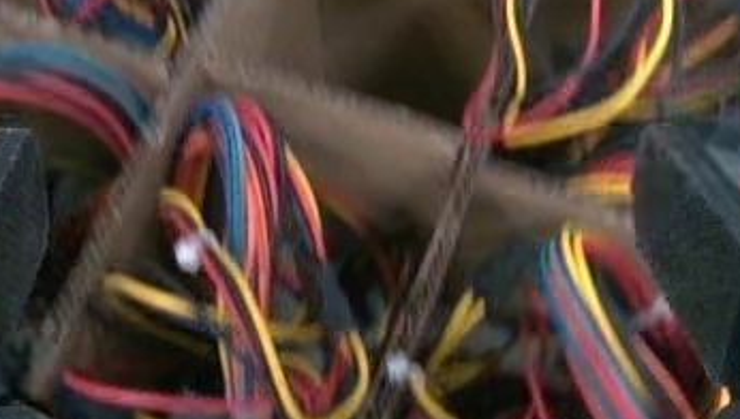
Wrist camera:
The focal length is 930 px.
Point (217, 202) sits 26.2 cm from the camera.
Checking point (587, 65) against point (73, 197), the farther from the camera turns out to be point (73, 197).
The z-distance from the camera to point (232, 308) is 19.2 cm.
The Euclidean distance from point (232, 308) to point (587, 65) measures 10.0 cm.
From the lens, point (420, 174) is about 26.7 cm away.
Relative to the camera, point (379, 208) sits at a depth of 29.3 cm.
